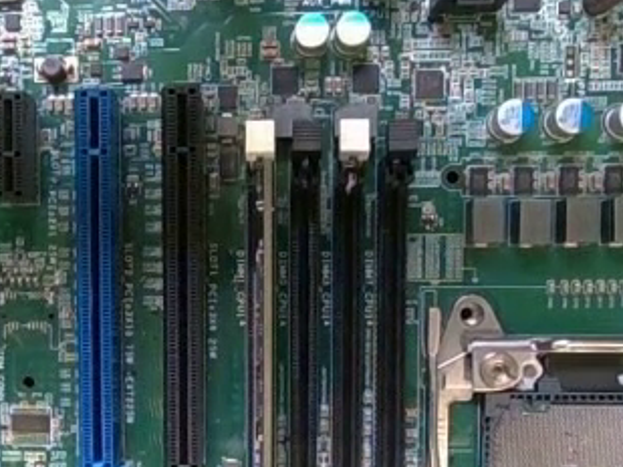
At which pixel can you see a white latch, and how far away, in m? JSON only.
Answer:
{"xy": [257, 139], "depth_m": 0.175}

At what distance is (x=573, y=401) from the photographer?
0.626 ft

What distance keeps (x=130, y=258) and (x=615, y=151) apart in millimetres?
116

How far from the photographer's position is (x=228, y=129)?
192 millimetres

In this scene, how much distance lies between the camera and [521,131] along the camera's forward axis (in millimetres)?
188

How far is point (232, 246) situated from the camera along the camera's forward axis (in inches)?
7.52

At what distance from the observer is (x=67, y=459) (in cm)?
18.6

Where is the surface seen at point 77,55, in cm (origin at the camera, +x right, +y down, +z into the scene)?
(-5.7, -4.3, 19.2)

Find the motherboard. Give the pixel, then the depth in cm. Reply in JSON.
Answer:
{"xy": [57, 343], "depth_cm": 18.8}

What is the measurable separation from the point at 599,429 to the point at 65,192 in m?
0.139

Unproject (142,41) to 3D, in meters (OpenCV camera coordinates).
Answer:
(-0.041, -0.046, 0.193)

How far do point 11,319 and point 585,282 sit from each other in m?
0.138

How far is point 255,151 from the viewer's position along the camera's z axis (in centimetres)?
17.4

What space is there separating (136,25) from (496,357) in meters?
0.116

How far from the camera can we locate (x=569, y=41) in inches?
7.82

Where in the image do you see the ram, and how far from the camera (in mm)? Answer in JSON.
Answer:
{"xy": [261, 361], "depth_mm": 187}

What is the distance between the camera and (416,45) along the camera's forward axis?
197mm
